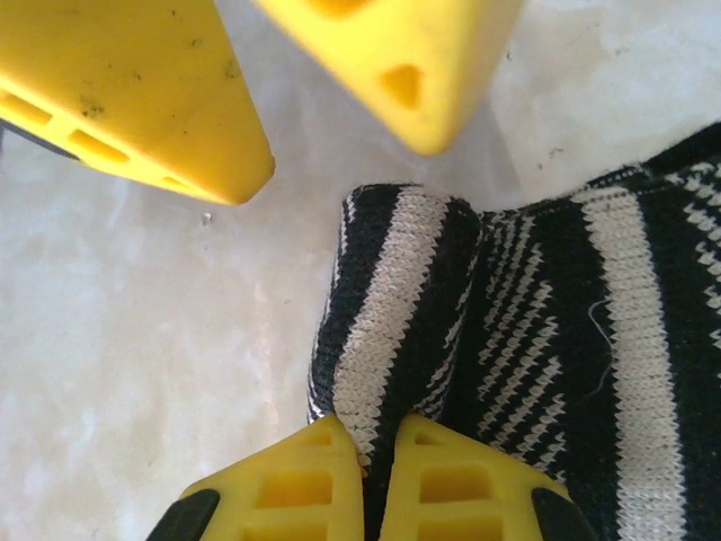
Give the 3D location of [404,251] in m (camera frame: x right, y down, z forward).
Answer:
(0.009, -0.005, 0.088)

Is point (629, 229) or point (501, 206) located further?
point (501, 206)

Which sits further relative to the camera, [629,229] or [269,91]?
[269,91]

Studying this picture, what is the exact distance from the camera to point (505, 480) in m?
0.066

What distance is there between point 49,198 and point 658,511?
0.202 metres

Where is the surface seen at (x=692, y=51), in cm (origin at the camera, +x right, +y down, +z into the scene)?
(9.2, -6.2, 12.1)

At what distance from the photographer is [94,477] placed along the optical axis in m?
0.126

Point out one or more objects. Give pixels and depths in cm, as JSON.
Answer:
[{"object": "black striped sock", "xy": [541, 339], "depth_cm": 9.4}]

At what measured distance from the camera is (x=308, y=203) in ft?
0.444

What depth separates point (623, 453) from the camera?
0.290 ft

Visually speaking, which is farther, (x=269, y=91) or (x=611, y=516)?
(x=269, y=91)

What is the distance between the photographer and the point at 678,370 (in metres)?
0.087

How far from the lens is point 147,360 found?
0.133 meters

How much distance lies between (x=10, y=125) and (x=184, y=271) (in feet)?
0.206

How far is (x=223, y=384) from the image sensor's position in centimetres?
12.5

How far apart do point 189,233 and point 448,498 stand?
111 mm

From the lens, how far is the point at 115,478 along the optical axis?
12.4 centimetres

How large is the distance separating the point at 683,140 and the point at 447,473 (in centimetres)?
10.5
